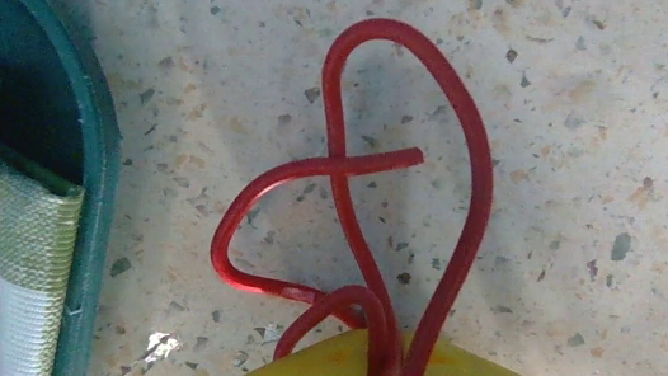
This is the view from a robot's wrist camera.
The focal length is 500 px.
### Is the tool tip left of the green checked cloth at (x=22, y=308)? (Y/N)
N

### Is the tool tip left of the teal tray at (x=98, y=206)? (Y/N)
N

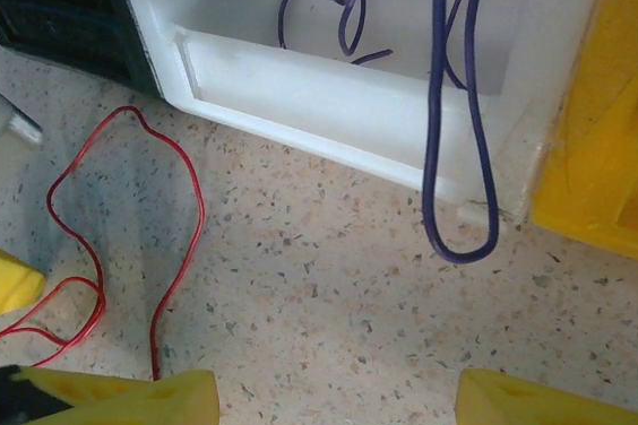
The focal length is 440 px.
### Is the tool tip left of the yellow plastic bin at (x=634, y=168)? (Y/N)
Y

